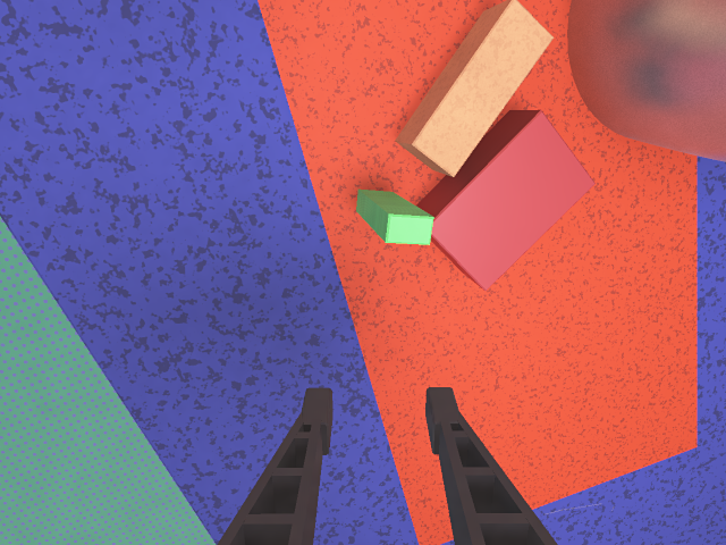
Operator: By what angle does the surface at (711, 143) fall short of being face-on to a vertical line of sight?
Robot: 86°
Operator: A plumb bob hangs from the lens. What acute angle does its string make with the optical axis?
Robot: 21°
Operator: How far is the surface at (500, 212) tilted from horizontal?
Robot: 0°
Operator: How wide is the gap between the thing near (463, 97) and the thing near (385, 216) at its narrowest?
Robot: 2 centimetres
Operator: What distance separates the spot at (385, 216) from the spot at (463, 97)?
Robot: 7 centimetres
